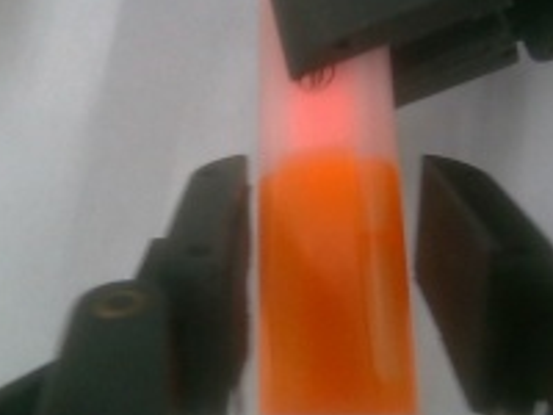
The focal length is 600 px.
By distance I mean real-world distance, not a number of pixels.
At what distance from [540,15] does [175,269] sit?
89mm

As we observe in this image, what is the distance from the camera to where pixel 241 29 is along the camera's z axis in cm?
17.1

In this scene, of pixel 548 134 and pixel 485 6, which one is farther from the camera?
pixel 548 134

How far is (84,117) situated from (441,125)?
10.3 centimetres

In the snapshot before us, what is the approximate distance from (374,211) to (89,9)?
11.8 centimetres

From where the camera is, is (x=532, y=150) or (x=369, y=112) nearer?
(x=369, y=112)

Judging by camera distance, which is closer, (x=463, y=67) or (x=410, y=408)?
(x=410, y=408)

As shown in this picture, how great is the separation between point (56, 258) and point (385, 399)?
10.4cm

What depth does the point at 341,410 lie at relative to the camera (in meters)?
0.08

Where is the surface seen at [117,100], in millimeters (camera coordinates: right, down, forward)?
(-44, -30, 164)

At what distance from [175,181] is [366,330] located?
9.2 cm

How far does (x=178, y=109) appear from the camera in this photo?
0.17m

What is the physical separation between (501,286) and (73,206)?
12.0 cm

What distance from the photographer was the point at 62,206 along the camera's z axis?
15.8 cm

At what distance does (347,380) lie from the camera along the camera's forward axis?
84 millimetres

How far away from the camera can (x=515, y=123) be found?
0.599 ft

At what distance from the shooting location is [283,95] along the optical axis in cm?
9.0

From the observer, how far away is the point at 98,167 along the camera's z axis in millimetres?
161

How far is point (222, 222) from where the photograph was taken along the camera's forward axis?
0.257 feet

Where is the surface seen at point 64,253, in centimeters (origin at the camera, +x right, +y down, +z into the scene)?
(-5.5, 1.2, 15.7)

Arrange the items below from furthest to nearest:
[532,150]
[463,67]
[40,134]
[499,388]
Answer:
[532,150]
[40,134]
[463,67]
[499,388]

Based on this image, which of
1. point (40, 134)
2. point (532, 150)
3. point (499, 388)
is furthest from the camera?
point (532, 150)

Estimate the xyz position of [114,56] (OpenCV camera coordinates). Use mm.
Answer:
(-45, -42, 165)
